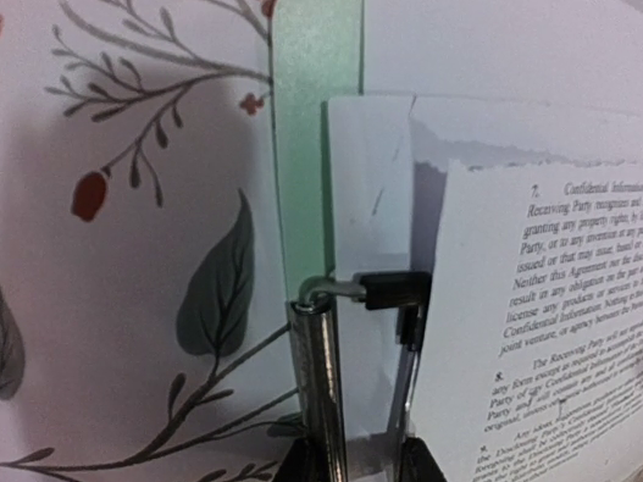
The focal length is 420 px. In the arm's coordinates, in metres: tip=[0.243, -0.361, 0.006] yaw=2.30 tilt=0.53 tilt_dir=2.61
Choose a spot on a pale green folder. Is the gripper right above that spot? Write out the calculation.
Pale green folder: pixel (316, 53)
Going straight down, the gripper lands at: (359, 457)
Error right in the image ≈ -0.006 m
Error up in the image ≈ 0.090 m
Image right, in the arm's axes = (cos(yaw), sin(yaw)) = (cos(2.30), sin(2.30)) = (-0.666, 0.746)
Image up, in the arm's axes = (-sin(yaw), cos(yaw)) = (-0.746, -0.666)
Move = error right · image right + error up · image up = -0.006 · (-0.666, 0.746) + 0.090 · (-0.746, -0.666) = (-0.063, -0.064) m
New position = tip + move = (0.243, -0.361) + (-0.063, -0.064) = (0.180, -0.425) m
Distance to move = √((-0.063)² + (-0.064)²) = 0.090 m
Lined up (within 0.02 m)? 0.090 ≥ 0.02, so no
